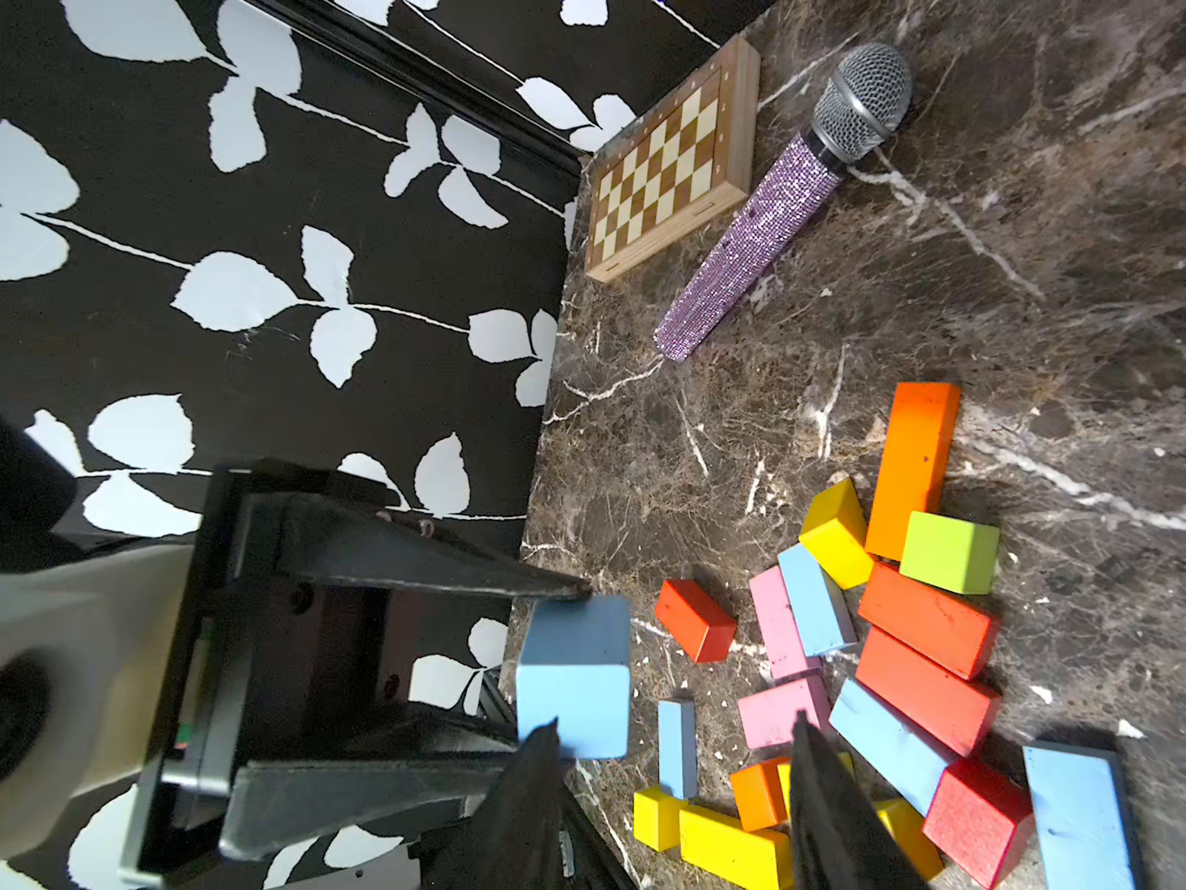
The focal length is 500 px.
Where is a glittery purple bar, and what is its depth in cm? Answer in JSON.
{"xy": [794, 190], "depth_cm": 32.7}
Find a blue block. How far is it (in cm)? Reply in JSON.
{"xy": [572, 669], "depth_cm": 12.4}
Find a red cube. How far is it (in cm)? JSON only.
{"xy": [978, 826], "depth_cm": 20.5}
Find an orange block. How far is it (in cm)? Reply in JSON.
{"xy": [928, 403], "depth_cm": 25.9}
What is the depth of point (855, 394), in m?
0.31
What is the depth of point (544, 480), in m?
0.66
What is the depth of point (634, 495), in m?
0.49
